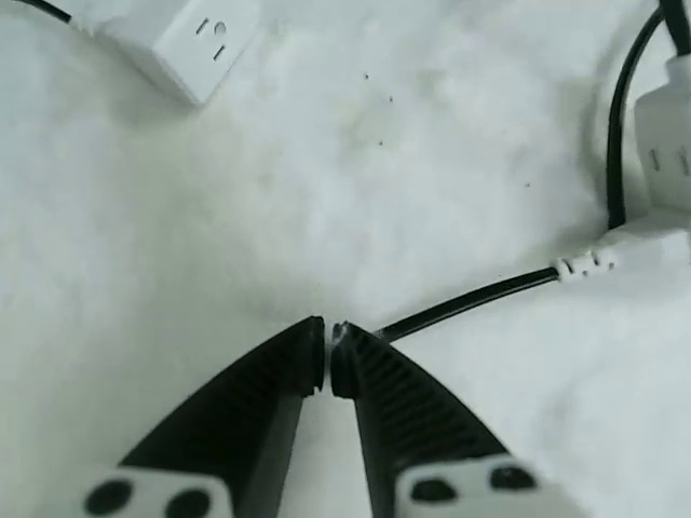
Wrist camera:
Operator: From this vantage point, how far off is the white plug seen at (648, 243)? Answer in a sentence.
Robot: It's roughly 14.5 cm from the lens.
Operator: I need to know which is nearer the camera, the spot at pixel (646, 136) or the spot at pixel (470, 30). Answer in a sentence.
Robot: The closer one is the spot at pixel (646, 136).
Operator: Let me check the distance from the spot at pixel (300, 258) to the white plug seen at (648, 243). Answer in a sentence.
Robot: It comes to 10.6 cm.
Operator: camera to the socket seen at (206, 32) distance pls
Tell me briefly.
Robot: Roughly 17.2 cm from the viewpoint.
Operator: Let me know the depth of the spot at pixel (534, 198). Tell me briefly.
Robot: Maybe 16.3 cm.
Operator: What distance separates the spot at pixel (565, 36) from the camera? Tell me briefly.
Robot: Roughly 17.8 cm from the viewpoint.
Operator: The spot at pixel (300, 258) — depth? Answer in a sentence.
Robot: It's about 16.3 cm away.
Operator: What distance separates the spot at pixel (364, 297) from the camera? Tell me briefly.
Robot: 15.7 cm.
